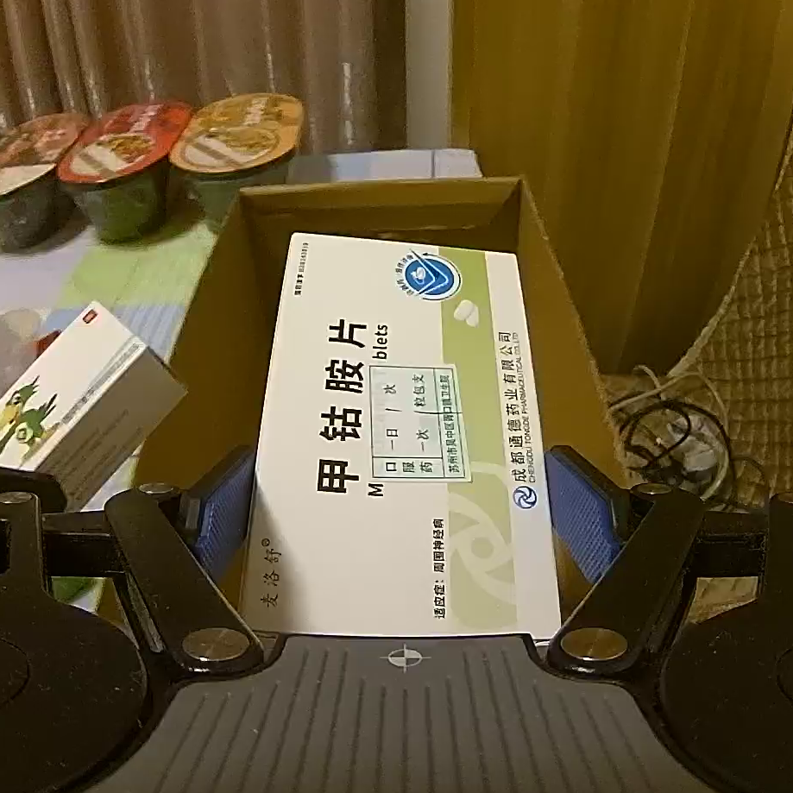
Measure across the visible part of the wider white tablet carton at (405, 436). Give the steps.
Actual size: about 5.8 cm
Endpoints: (261, 431), (542, 442)
Size in the image = sqrt((542 - 261)^2 + (442 - 431)^2) = 281 px
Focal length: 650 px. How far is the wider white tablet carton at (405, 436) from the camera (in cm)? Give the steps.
Depth = focal length * actual size / size in the image = 650 * 5.8 / 281 = 13.4 cm
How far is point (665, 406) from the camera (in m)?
0.778
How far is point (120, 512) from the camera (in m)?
0.083
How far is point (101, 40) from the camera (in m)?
1.353
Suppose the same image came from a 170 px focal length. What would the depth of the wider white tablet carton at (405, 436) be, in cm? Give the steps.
Depth = focal length * actual size / size in the image = 170 * 5.8 / 281 = 3.5 cm
